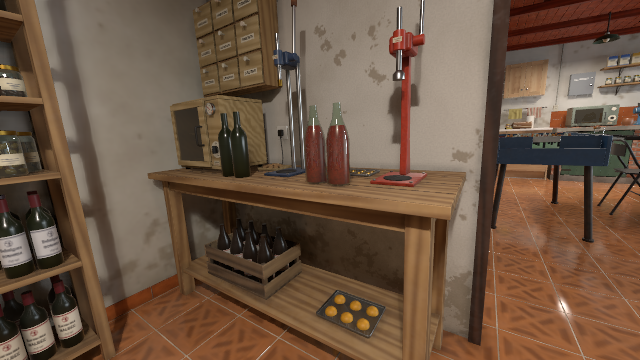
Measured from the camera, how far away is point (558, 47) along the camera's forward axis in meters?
4.405

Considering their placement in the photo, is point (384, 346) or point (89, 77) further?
point (89, 77)

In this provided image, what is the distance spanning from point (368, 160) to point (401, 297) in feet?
2.283

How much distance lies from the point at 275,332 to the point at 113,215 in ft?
3.611

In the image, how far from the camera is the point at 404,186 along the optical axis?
2.663 ft

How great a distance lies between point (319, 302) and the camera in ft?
3.928

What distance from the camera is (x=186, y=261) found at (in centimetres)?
157.2

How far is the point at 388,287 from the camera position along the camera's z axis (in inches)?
53.25

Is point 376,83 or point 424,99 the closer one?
point 424,99

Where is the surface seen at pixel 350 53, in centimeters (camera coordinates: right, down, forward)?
(15.3, -63.4, 123.6)

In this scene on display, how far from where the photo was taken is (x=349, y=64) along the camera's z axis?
4.099ft

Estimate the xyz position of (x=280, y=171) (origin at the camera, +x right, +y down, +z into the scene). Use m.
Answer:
(-0.187, -0.040, 1.170)

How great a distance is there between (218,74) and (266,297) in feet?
4.510

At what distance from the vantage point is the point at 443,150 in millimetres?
1084

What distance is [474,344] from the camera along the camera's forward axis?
44.72 inches

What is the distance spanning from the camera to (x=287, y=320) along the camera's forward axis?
1.090 m

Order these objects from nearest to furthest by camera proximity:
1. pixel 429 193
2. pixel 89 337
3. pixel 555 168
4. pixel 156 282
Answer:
1. pixel 429 193
2. pixel 89 337
3. pixel 156 282
4. pixel 555 168

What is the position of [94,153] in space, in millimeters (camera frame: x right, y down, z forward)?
(-1184, -139, 1296)

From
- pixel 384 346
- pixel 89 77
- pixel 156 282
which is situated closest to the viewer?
pixel 384 346

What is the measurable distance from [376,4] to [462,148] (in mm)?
757

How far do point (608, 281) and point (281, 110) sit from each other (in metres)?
2.302

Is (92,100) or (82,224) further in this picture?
(92,100)

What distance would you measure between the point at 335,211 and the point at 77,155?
4.446ft
